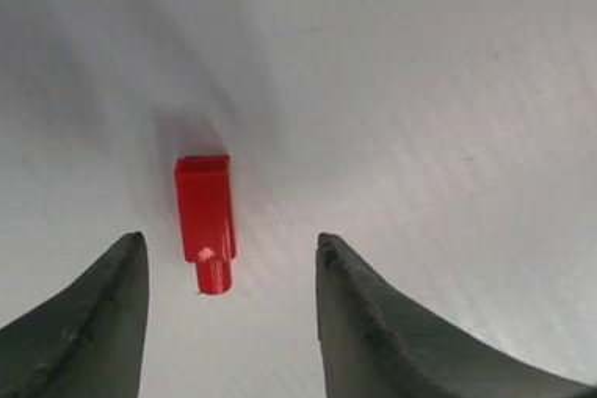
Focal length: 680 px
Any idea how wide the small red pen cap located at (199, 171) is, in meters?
0.012 m.
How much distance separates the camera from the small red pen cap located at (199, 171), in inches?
6.3 in.
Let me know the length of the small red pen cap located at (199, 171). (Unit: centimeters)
3.5 cm.
